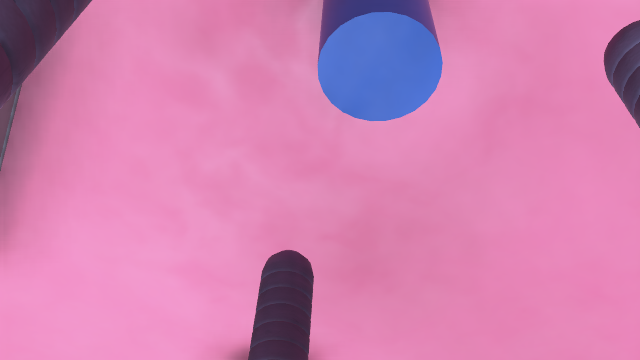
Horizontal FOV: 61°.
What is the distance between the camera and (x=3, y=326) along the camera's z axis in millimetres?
356

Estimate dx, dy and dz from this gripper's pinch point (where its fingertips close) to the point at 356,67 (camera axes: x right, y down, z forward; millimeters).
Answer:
(3, -11, 19)

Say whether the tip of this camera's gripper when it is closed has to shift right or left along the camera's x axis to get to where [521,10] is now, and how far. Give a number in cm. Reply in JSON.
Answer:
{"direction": "right", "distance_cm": 6.6}

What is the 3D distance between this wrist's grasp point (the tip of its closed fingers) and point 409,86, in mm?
30

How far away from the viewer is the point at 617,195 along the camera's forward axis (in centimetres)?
25.6

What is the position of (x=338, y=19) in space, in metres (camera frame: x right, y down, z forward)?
(0.005, -0.045, 0.153)

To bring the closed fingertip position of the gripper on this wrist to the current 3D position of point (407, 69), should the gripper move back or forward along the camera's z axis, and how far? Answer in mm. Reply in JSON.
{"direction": "forward", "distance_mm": 18}

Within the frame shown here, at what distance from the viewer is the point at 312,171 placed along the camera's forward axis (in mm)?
254

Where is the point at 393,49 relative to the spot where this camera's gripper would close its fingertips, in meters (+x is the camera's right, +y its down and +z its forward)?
(0.013, -0.015, 0.014)

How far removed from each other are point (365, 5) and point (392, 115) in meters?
0.035

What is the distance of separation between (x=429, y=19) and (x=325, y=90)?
36mm

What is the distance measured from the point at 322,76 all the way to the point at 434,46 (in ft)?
0.108

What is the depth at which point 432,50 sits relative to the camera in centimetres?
15.3

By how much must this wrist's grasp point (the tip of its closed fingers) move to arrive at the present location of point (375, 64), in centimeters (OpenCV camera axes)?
(0.8, -1.1, 1.8)

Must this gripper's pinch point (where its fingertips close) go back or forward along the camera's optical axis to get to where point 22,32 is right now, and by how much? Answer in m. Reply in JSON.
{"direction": "back", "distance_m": 0.078}

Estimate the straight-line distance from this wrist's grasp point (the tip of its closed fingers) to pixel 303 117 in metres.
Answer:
0.096

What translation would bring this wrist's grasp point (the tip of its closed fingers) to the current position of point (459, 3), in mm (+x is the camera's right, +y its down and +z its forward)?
(43, -42, 58)

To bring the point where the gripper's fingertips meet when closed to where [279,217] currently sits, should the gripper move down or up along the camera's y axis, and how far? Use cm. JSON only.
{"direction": "down", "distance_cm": 4.1}

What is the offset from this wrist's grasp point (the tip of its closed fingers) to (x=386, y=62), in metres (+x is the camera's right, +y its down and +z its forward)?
(0.011, -0.012, 0.017)

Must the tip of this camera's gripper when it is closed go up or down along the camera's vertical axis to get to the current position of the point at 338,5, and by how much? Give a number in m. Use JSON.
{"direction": "up", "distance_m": 0.030}
